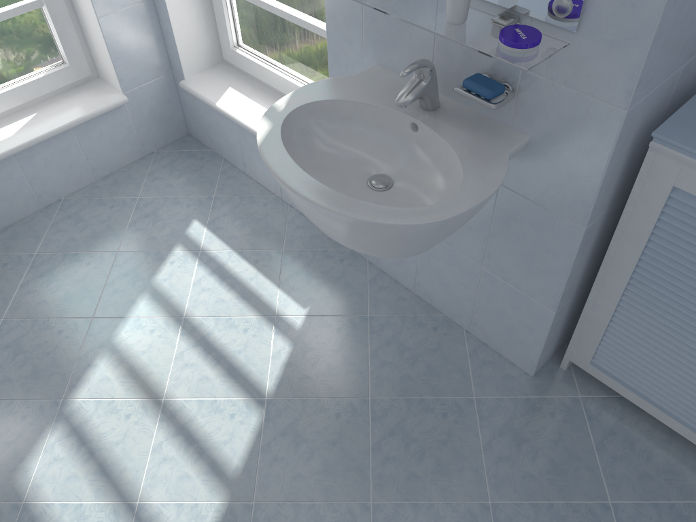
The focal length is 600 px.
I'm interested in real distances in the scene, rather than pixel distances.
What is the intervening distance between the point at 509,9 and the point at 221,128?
1628mm

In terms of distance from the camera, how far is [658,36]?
3.72ft

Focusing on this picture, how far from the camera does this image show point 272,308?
2.19m

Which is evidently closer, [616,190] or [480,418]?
[616,190]

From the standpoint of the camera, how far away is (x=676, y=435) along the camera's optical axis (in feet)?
5.94

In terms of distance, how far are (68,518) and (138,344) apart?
0.60 meters

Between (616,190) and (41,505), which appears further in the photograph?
(41,505)

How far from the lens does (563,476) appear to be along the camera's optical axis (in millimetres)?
1735

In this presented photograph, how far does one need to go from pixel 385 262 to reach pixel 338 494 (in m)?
0.86

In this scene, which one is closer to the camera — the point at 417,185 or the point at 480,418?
the point at 417,185

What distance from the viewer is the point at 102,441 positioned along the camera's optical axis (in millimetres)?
1853

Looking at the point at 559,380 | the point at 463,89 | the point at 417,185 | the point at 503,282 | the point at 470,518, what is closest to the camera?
the point at 463,89

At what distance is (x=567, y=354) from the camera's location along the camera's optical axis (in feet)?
6.31

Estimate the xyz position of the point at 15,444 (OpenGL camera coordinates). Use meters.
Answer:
(-1.02, -0.56, -1.86)

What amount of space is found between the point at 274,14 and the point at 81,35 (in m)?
0.89

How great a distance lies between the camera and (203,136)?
112 inches

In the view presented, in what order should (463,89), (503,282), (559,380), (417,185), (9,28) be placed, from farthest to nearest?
(9,28), (559,380), (503,282), (417,185), (463,89)

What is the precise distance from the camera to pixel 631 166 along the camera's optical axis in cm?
148

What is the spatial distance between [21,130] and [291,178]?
1632 mm

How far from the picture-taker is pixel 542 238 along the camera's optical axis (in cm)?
160

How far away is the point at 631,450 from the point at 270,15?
1.95 m

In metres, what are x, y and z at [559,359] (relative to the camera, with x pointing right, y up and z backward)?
(0.70, -0.33, -2.00)

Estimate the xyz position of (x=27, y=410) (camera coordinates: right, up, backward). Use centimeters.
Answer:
(-103, -48, -193)
